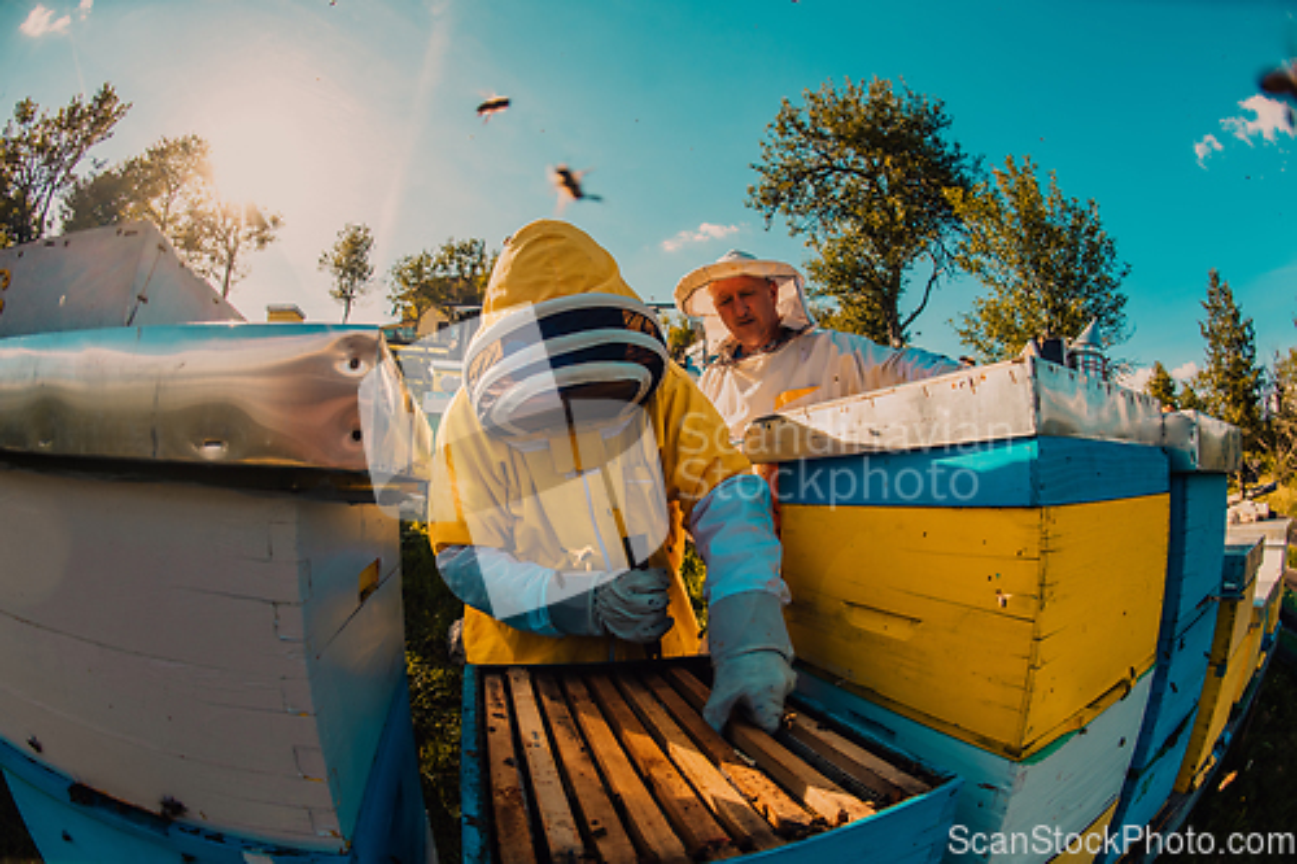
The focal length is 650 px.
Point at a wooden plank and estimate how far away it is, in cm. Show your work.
Pixel: (782, 761)
Opposite edges: (667, 673), (862, 818)
Span in the image = √((862 - 667)² + (818 - 673)²) = 243 px
Actual span ≈ 29.3 cm
Depth = focal length · actual span / span in the image = 650 · 29.3 / 243 = 78.4 cm
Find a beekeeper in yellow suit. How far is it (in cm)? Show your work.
Pixel: (600, 486)
Opposite edges: (501, 252), (714, 725)
Span in the image = √((714 - 501)² + (725 - 252)²) = 519 px
Actual span ≈ 85.7 cm
Depth = focal length · actual span / span in the image = 650 · 85.7 / 519 = 107.3 cm
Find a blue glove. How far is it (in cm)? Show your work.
Pixel: (748, 660)
Opposite edges: (748, 592), (750, 717)
Span in the image = √((750 - 748)² + (717 - 592)²) = 125 px
Actual span ≈ 18.3 cm
Depth = focal length · actual span / span in the image = 650 · 18.3 / 125 = 95.2 cm
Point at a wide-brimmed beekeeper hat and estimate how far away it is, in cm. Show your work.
Pixel: (730, 268)
Opposite edges: (675, 294), (802, 291)
Span in the image = √((802 - 675)² + (294 - 291)²) = 127 px
Actual span ≈ 40.7 cm
Depth = focal length · actual span / span in the image = 650 · 40.7 / 127 = 208.3 cm
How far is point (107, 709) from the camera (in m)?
0.808
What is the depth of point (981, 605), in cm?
83.1
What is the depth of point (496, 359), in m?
0.994
